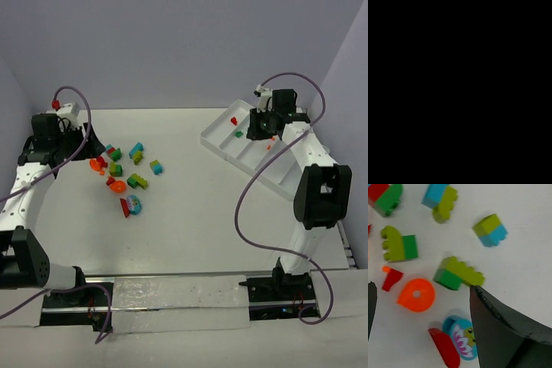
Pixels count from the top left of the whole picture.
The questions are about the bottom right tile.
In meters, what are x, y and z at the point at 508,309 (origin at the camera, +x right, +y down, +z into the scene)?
(0.021, 0.015, 0.106)

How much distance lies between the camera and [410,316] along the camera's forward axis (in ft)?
1.117

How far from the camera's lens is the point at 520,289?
0.422m

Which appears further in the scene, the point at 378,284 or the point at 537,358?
the point at 378,284

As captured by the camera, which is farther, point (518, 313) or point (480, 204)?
point (480, 204)

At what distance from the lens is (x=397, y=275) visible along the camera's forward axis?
31.5 cm

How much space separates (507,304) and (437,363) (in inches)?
5.92

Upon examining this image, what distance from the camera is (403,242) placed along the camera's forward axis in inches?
11.94

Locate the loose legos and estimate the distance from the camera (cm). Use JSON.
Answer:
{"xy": [400, 242], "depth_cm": 30.1}

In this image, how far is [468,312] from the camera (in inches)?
14.98

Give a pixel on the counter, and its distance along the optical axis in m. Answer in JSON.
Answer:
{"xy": [540, 307], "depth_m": 0.441}

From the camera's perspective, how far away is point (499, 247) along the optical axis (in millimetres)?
403

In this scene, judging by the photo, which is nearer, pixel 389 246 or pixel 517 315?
pixel 517 315

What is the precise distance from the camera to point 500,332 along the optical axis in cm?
8.8

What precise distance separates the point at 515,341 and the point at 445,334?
267 mm

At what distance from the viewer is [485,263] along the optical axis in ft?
1.287

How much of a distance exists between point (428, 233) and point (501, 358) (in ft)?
0.934

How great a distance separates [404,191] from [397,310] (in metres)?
0.175

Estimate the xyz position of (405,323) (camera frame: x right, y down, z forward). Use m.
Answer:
(-0.079, 0.069, 0.338)
